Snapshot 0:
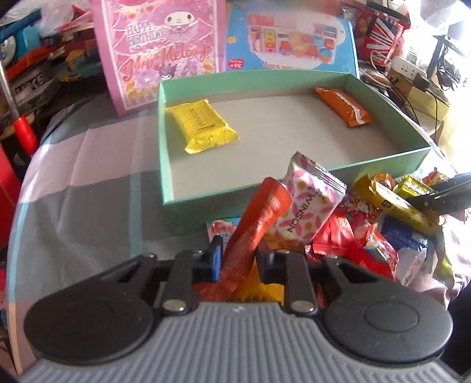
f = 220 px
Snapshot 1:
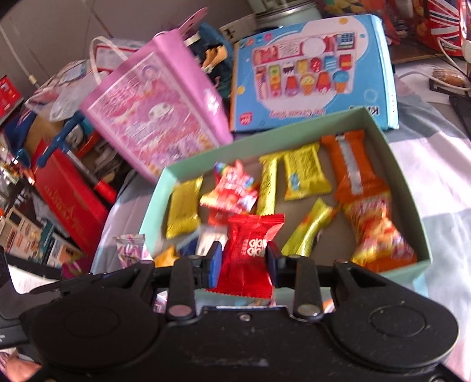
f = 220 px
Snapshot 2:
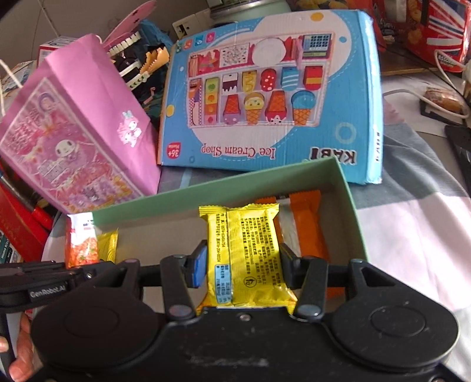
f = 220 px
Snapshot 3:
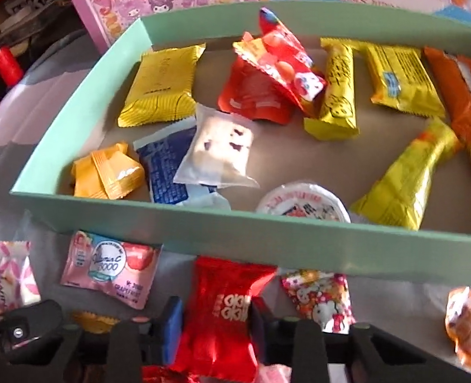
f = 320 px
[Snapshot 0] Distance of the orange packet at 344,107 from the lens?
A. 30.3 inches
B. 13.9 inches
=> B.
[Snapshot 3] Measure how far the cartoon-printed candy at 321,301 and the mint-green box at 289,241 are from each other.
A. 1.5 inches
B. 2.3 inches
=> A.
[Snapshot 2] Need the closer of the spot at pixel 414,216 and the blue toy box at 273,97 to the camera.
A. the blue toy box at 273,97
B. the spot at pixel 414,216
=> B.
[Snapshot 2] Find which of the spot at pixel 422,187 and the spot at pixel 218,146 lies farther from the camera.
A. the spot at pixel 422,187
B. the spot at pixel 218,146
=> B.
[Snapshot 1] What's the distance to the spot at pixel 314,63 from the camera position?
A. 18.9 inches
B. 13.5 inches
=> B.
